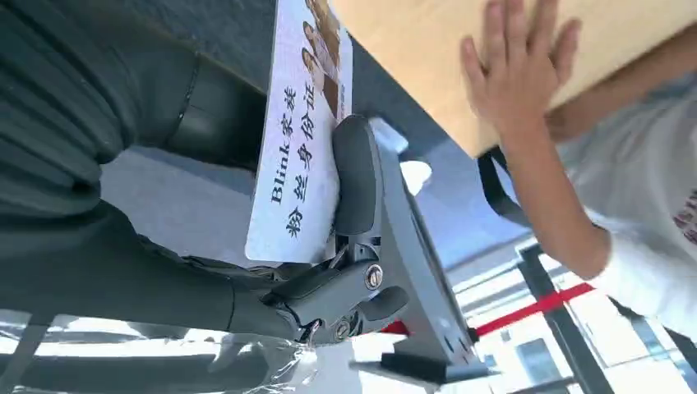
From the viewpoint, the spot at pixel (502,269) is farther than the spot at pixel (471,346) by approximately 2.18 metres.
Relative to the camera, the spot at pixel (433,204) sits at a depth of 2.32 metres.
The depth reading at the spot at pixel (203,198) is 1.76 metres.
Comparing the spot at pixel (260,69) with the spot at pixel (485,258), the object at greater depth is the spot at pixel (485,258).
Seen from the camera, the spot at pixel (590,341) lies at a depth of 2.82 metres.
